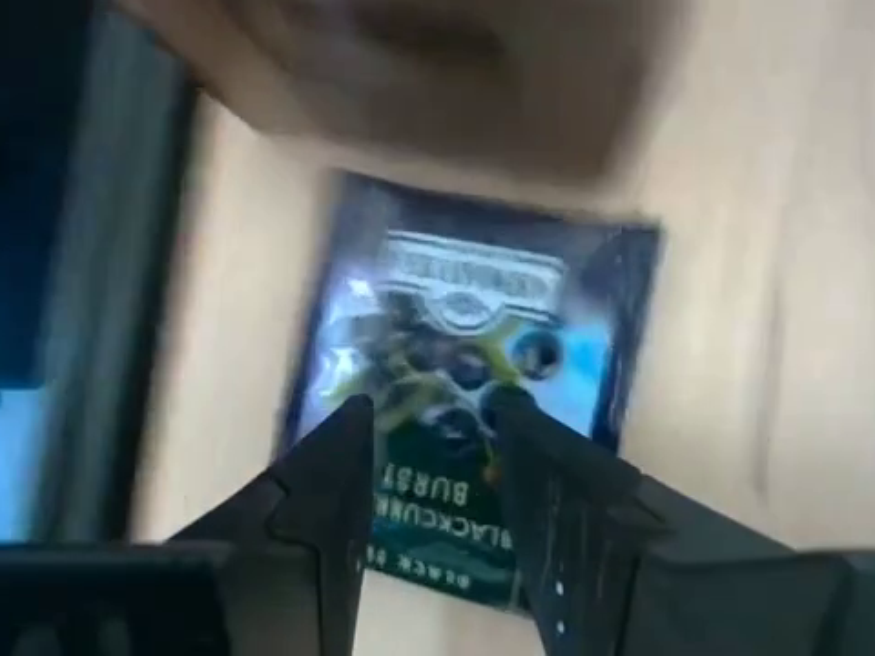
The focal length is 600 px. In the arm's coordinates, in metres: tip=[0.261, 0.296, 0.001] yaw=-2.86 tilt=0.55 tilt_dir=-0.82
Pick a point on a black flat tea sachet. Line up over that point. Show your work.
Black flat tea sachet: at (471, 372)
Spot straight below the gripper: (444, 428)
Error right in the picture ≈ 0.005 m
Error up in the picture ≈ 0.010 m
Picture right, in the arm's axes = (cos(yaw), sin(yaw)) = (cos(-2.86), sin(-2.86)) = (-0.961, -0.278)
Picture up, in the arm's axes = (-sin(yaw), cos(yaw)) = (0.278, -0.961)
Move = error right × picture right + error up × picture up = 0.005 × (-0.961, -0.278) + 0.010 × (0.278, -0.961) = (-0.002, -0.011) m
New position = tip + move = (0.261, 0.296) + (-0.002, -0.011) = (0.259, 0.285) m
Distance to move = √((-0.002)² + (-0.011)²) = 0.011 m
Already lined up (within 0.02 m)? 0.011 < 0.02, so yes
